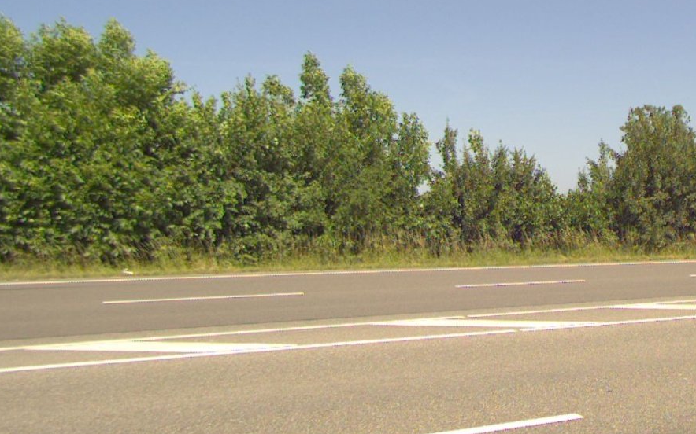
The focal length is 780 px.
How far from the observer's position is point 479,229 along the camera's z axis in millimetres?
24498

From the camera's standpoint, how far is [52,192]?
19.0m

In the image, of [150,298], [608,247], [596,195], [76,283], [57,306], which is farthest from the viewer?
[596,195]

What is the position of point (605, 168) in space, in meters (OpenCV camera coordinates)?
(9.19, -1.66, 26.70)

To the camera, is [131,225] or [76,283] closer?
[76,283]

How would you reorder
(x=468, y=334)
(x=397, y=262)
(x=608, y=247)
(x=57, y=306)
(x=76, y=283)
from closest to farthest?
(x=468, y=334)
(x=57, y=306)
(x=76, y=283)
(x=397, y=262)
(x=608, y=247)

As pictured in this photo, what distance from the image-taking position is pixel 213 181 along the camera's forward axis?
20.8 metres

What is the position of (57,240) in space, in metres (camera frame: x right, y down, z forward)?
(-6.21, 0.49, 18.88)

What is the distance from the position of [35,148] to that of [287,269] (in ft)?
21.4

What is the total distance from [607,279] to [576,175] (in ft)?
50.3

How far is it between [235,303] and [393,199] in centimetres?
1145

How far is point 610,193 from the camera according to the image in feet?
84.9

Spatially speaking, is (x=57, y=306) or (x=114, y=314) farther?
(x=57, y=306)

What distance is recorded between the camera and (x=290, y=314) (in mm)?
10469

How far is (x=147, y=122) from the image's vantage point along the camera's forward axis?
2219 cm

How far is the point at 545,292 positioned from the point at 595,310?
2299mm

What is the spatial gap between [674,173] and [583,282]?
44.1ft

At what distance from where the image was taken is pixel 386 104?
2283cm

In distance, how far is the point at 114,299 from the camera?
39.6 ft

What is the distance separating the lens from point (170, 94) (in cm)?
2296

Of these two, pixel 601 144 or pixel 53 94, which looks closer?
pixel 53 94

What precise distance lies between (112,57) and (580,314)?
49.3 ft

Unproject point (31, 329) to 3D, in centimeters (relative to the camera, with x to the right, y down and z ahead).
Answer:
(-341, 120, 959)
